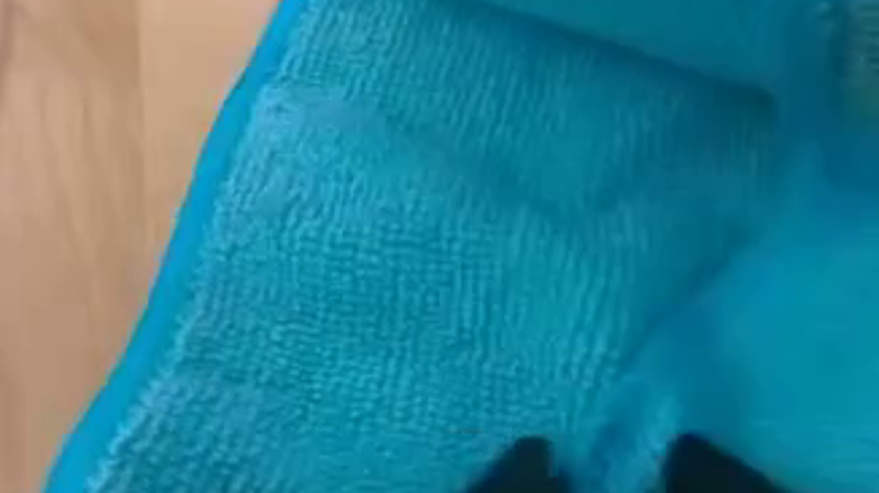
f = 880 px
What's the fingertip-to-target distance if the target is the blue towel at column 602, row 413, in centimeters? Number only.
0.7
